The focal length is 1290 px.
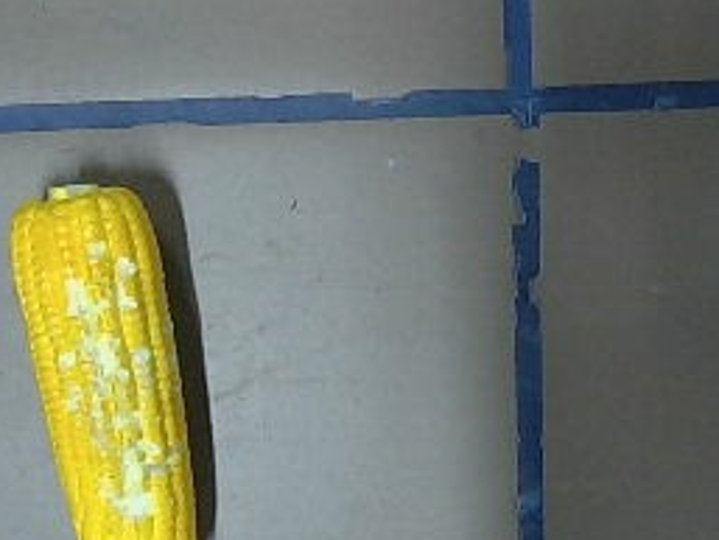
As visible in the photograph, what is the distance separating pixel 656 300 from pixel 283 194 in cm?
14.7

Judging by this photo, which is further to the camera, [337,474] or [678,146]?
[337,474]

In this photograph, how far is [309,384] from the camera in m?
0.50

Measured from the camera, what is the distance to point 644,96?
0.47 m

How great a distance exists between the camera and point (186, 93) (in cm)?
48.1

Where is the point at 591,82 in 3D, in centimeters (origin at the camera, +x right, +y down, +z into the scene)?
(8.6, -6.9, 47.4)

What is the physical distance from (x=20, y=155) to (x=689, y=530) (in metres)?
0.30

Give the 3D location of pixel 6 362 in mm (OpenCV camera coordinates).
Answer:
(-136, 36, 505)

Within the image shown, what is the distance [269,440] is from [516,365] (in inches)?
3.95

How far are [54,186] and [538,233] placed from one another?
0.18 m

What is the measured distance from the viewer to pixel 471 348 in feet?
1.63

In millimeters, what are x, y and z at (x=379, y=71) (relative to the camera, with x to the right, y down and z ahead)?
(7, -73, 476)

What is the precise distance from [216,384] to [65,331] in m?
0.07

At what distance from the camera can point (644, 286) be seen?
0.49 m

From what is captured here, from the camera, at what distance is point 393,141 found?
0.48 m

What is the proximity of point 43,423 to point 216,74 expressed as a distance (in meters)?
0.15

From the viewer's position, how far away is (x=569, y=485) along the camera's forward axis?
0.51 m

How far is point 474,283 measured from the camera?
1.611ft

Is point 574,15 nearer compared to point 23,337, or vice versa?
point 574,15

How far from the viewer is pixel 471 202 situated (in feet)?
1.59
